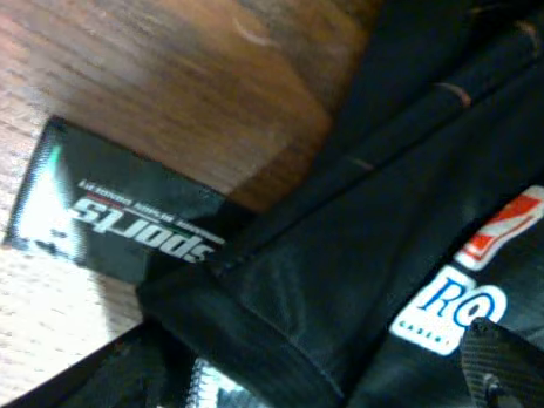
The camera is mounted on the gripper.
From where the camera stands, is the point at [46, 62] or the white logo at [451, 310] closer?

It looks like the point at [46, 62] is nearer.

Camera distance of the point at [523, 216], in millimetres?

I'd estimate 87 mm.

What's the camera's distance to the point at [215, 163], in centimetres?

8.3 cm from the camera.

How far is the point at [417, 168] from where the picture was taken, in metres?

About 0.081 m from the camera.

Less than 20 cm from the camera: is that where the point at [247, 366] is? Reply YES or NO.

YES.

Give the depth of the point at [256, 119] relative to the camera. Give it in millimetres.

Approximately 80 mm.

